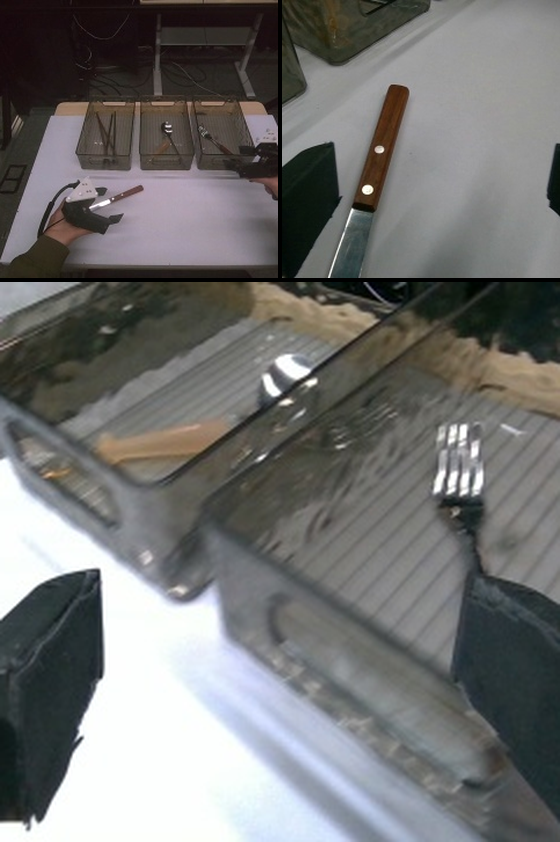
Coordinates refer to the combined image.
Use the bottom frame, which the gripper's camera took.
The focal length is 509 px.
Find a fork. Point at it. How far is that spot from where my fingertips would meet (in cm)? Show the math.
Where the fingertips would meet: pixel (268, 591), depth: about 11.2 cm
Fork: pixel (458, 474), depth: about 27.9 cm
Forward = object depth - fingertip depth = 27.9 - 11.2 = 16.7 cm
Right of the fingertips: about 11.8 cm
Down from the fingertips: about -5.5 cm
Total distance = sqrt(forward^2 + right^2 + down^2) = sqrt(16.7^2 + 11.8^2 + (-5.5)^2) = 21.2 cm
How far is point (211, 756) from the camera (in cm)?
19.4
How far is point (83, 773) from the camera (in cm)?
19.5
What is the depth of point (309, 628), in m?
0.16
